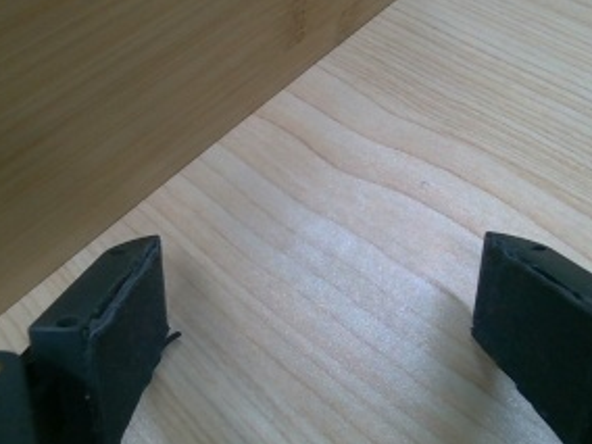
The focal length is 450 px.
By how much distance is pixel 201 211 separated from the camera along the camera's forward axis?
0.389 ft

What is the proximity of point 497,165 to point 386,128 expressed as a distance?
3.2cm

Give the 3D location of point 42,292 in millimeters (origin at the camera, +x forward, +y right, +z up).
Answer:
(105, -60, -17)

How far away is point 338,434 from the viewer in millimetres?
92

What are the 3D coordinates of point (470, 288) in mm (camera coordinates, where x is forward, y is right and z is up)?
(109, 41, -16)

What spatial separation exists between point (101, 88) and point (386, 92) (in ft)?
0.285

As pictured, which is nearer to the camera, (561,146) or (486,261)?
(486,261)

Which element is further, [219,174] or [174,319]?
[219,174]

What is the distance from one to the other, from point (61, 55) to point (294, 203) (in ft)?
0.209

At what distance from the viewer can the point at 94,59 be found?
8.4 centimetres

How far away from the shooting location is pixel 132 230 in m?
0.115

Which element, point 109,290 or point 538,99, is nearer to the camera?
point 109,290

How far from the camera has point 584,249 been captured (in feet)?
0.379

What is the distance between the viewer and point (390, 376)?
3.86 inches

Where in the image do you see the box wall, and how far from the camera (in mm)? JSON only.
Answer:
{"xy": [48, 136], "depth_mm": 86}

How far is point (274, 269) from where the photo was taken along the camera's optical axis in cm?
11.0

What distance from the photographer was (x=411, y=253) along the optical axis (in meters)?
0.114

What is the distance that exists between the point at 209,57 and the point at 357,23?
6.9cm
